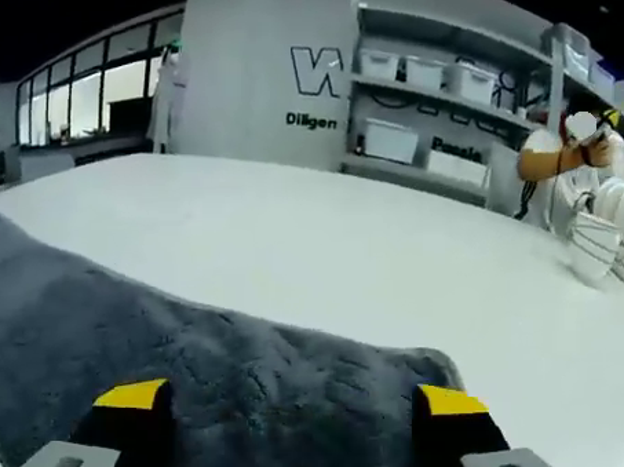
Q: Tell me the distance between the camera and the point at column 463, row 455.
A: Its depth is about 60 mm.
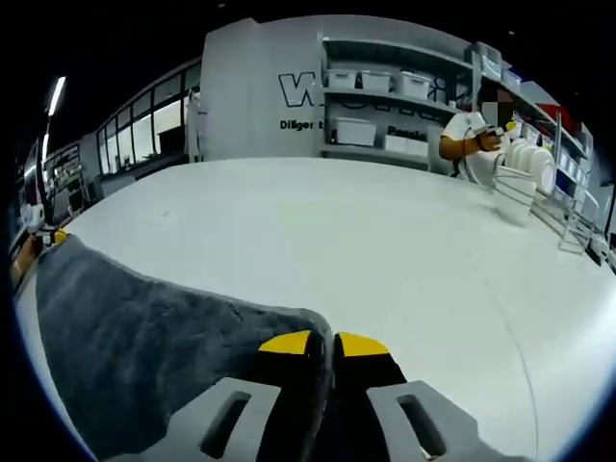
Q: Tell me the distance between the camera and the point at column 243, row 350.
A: Its depth is about 105 mm.
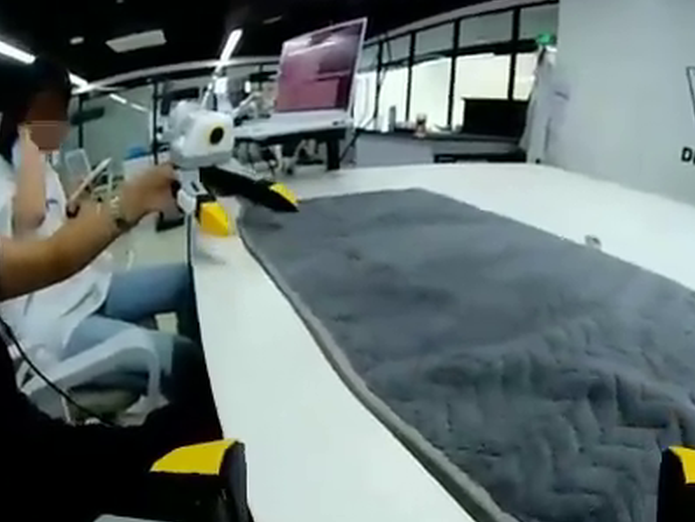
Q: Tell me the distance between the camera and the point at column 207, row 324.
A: Its depth is about 267 mm.
